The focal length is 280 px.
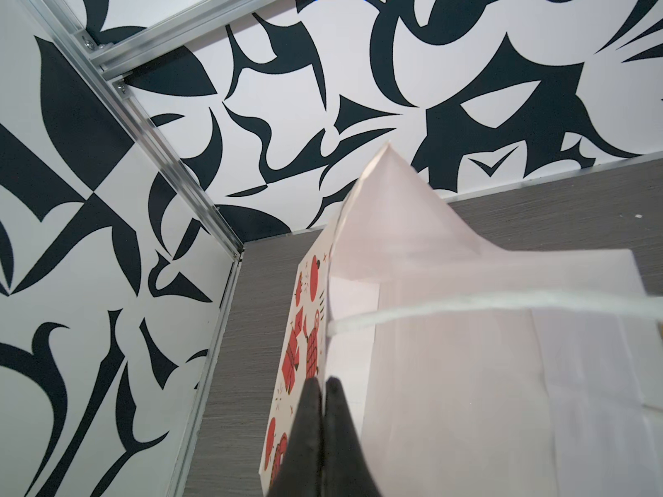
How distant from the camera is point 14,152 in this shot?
12.10 inches

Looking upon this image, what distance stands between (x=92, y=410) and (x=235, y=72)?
49.6cm

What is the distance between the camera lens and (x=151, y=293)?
1.536 feet

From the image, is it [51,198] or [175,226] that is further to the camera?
[175,226]

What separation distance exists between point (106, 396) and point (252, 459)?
0.722 feet

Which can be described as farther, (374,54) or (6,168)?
(374,54)

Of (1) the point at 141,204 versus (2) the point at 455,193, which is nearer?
(1) the point at 141,204

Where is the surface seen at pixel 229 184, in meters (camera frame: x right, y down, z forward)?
(-0.220, -0.130, 0.586)

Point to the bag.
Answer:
(471,365)

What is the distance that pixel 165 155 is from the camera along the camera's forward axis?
0.503m

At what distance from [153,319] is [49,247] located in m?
0.185

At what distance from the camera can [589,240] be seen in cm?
44.3

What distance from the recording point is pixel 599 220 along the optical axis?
1.505ft

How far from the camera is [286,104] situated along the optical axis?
1.533 ft

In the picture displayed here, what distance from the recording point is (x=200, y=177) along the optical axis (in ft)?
1.874

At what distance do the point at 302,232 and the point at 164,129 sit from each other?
0.344m

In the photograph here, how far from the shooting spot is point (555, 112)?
18.78 inches

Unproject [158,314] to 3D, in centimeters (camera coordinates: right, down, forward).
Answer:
(-30.5, 10.7, 47.7)
